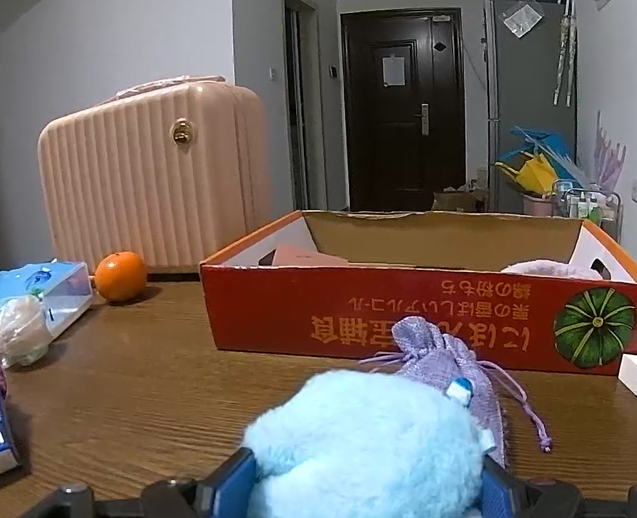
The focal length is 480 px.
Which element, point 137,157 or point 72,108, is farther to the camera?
point 72,108

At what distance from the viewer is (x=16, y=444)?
0.864ft

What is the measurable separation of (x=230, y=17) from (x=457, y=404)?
2952mm

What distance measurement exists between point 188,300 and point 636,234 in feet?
5.500

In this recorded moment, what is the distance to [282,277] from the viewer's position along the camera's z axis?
34.0 cm

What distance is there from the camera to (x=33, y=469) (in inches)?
9.36

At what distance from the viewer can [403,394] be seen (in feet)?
0.435

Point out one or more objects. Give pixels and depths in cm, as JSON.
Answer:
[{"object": "red cardboard box", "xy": [425, 290], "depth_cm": 31.0}, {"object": "lilac drawstring pouch", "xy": [435, 360], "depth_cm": 23.8}, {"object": "fluffy light-blue plush toy", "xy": [361, 473], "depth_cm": 10.8}]

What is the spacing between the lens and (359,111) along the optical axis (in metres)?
4.731

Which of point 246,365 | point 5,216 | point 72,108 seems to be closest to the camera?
point 246,365

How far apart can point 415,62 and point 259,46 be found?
2.029 m

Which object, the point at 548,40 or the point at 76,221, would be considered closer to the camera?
the point at 76,221

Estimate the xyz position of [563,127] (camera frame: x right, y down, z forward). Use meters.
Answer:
(1.469, -0.871, 2.629)

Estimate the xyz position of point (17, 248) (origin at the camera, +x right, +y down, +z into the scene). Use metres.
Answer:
(-2.639, -0.203, 3.627)

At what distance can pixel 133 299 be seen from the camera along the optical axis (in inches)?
21.05

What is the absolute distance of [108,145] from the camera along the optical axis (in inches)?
21.79

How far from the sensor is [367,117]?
15.483ft

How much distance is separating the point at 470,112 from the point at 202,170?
439.3 centimetres
